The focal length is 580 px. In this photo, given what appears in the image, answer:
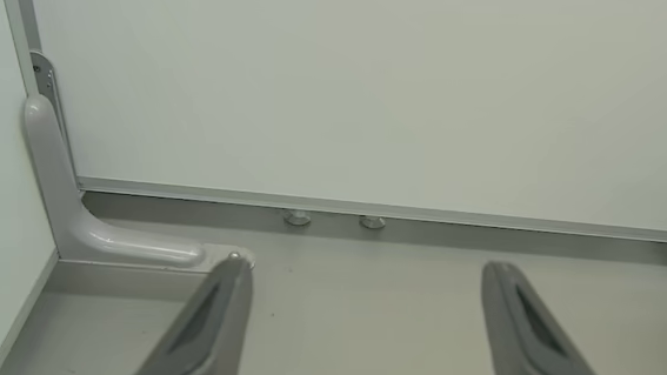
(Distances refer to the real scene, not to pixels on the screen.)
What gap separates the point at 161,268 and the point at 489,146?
0.413 m

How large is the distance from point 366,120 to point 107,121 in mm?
300

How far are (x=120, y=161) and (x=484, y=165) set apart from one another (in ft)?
1.472

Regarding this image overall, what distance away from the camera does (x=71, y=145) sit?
27.26 inches

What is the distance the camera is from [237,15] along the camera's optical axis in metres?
0.609

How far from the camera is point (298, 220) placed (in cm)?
81.8

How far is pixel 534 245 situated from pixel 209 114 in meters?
0.508

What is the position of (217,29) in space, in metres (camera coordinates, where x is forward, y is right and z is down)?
(0.617, -0.120, -0.164)

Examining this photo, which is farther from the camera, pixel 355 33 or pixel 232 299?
pixel 355 33

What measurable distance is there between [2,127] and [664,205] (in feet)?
2.559

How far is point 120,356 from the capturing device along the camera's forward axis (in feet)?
1.985

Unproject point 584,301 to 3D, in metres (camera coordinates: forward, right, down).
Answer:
(0.755, 0.343, 0.155)

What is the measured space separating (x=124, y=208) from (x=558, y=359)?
79.9 cm

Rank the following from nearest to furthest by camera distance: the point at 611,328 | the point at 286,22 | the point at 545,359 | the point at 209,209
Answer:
1. the point at 545,359
2. the point at 286,22
3. the point at 611,328
4. the point at 209,209

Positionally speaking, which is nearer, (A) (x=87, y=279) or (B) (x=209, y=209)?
(A) (x=87, y=279)

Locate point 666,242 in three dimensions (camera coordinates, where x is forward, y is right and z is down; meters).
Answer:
(0.797, 0.479, 0.078)

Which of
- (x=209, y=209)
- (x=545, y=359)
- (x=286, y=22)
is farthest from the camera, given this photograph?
(x=209, y=209)

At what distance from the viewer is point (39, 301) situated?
65.7 centimetres

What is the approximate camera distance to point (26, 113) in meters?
0.516

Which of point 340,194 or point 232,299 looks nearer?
point 232,299

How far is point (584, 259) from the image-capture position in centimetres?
83.3

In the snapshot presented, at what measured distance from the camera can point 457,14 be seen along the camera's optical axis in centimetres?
61.3

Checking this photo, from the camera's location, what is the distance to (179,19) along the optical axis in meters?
0.611
